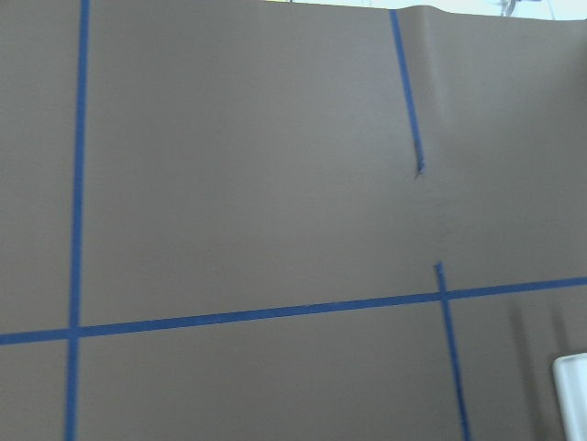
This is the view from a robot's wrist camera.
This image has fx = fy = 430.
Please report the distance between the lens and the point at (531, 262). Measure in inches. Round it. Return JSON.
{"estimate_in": 21}
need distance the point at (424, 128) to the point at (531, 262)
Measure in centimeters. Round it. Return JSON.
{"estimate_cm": 22}
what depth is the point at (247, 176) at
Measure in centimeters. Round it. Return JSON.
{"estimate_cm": 49}
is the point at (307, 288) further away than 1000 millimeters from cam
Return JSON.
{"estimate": false}
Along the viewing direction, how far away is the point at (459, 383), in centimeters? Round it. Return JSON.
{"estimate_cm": 48}
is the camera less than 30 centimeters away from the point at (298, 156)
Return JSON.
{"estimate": false}
